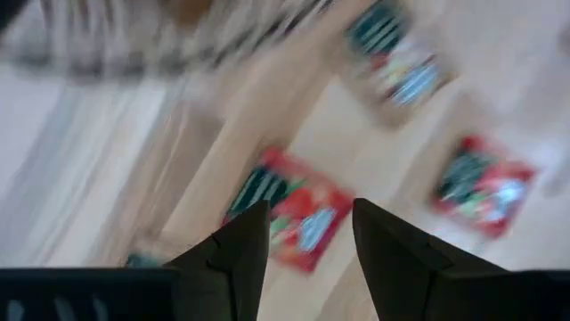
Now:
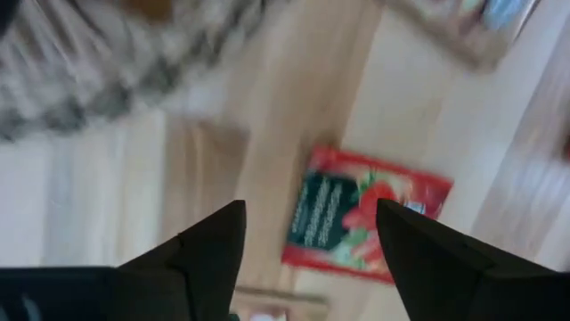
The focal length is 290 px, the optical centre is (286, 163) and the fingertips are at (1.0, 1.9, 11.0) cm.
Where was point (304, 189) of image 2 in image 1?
[251, 176]
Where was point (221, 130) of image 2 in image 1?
[204, 115]
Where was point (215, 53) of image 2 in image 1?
[215, 62]
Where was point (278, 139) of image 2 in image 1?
[243, 134]
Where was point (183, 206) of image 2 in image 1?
[153, 170]
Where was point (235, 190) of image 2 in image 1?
[200, 165]
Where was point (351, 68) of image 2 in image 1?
[305, 102]
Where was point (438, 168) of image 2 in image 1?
[351, 187]
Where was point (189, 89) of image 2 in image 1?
[188, 81]
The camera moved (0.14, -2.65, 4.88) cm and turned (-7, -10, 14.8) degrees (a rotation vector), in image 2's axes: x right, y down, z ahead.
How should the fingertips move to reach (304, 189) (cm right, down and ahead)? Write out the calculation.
Same point in image 1: (251, 176)
Lens distortion: small
Corrected for the turn = (251, 176) rotated by (7, 10, -14.8) degrees = (301, 143)
Parallax in y = 143 - 189 = -46 px
Pixels from centre = 143 - 163 = -20 px
Depth = (focal length * move down - pixels from centre * move ahead) / parallax = (290 * (-2.65) - (-20) * 4.88) / (-46) = (-768.5 - (-97.6)) / (-46) = -670.9 / (-46) = 14.6 cm
Right of the camera = (x - centre x) * depth / focal length = (304 - 286) * 14.6 / 290 = 0.9 cm
Down from the camera = (y - centre y) * depth / focal length = (189 - 163) * 14.6 / 290 = 1.3 cm
From the fingertips = (right, down, depth) - fingertips = (0.9, 1.3, 14.6) - (1.0, 1.9, 11.0) = (-0.1, -0.6, 3.6) cm
Is that point where the fingertips would close? no
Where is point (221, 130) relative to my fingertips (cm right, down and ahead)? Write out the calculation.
Same point in image 1: (204, 115)
Lens distortion: small
Corrected for the turn = (204, 115) rotated by (7, 10, -14.8) degrees = (241, 97)
Parallax in y = 97 - 130 = -33 px
Pixels from centre = 97 - 163 = -66 px
Depth = (focal length * move down - pixels from centre * move ahead) / parallax = (290 * (-2.65) - (-66) * 4.88) / (-33) = (-768.5 - (-322.08)) / (-33) = -446.42 / (-33) = 13.5 cm
Right of the camera = (x - centre x) * depth / focal length = (221 - 286) * 13.5 / 290 = -3.0 cm
Down from the camera = (y - centre y) * depth / focal length = (130 - 163) * 13.5 / 290 = -1.5 cm
From the fingertips = (right, down, depth) - fingertips = (-3.0, -1.5, 13.5) - (1.0, 1.9, 11.0) = (-4.0, -3.4, 2.5) cm
Is that point where the fingertips would close? no
